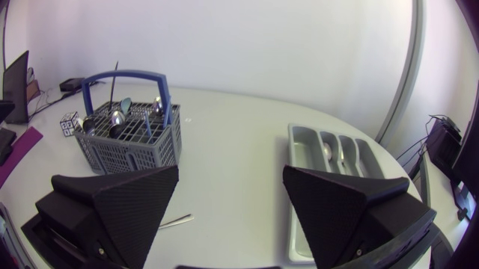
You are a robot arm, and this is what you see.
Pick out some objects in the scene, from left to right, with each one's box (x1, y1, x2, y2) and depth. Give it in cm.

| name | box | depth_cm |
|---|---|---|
| metal spoon | [80, 117, 95, 135] | 22.7 |
| metal spoon | [111, 111, 126, 126] | 25.1 |
| metal spoon | [152, 96, 162, 115] | 32.7 |
| silver utensil handle | [159, 214, 194, 229] | 26.4 |
| gray cutlery tray | [288, 124, 384, 179] | 39.3 |
| metal spoon | [323, 143, 332, 161] | 41.8 |

